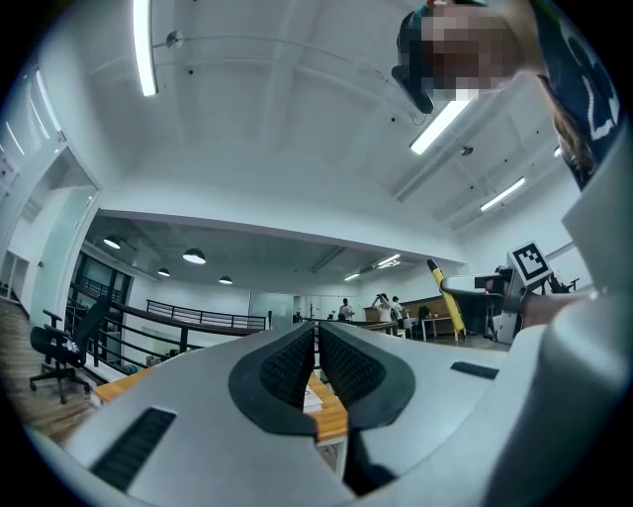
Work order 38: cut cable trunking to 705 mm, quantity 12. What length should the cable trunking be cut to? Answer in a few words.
705 mm

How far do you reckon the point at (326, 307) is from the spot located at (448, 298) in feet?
Approx. 24 feet

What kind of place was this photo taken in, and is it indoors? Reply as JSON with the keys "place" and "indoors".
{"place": "open office or workshop", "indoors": true}

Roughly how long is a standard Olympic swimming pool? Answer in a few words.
50 metres

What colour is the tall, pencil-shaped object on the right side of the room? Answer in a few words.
Yellow with a dark tip

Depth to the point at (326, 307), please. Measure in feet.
Approx. 23 feet

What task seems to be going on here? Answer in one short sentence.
Someone seems to be holding or adjusting a gripper, which isn't holding anything yet.

